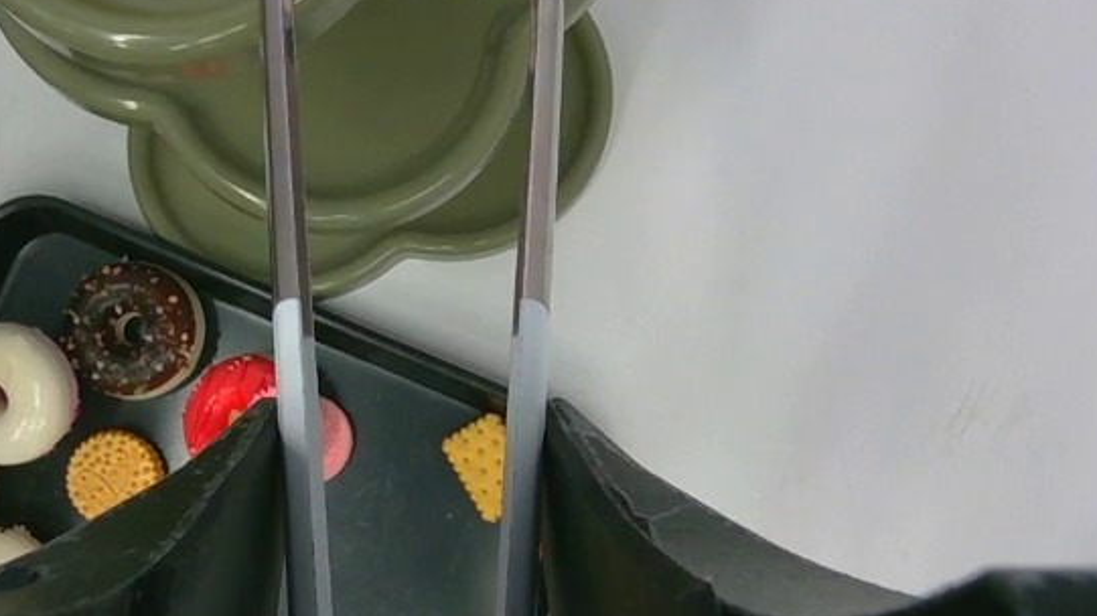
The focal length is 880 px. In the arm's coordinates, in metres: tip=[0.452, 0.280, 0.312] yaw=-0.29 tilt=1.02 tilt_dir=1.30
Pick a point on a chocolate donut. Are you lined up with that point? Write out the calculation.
Chocolate donut: at (136, 313)
Going straight down, the gripper lands at: (442, 428)
Offset right in the picture ≈ -0.149 m
Offset up in the picture ≈ 0.056 m
Picture right, in the arm's axes = (cos(yaw), sin(yaw)) = (cos(-0.29), sin(-0.29)) = (0.958, -0.286)
Picture up, in the arm's axes = (-sin(yaw), cos(yaw)) = (0.286, 0.958)
Move = offset right * picture right + offset up * picture up = -0.149 * (0.958, -0.286) + 0.056 * (0.286, 0.958) = (-0.127, 0.096) m
Target = tip + move = (0.452, 0.280) + (-0.127, 0.096) = (0.325, 0.376) m
Length of the move = sqrt((-0.127)^2 + 0.096^2) = 0.159 m
Lined up (within 0.02 m)? 0.159 >= 0.02, so no
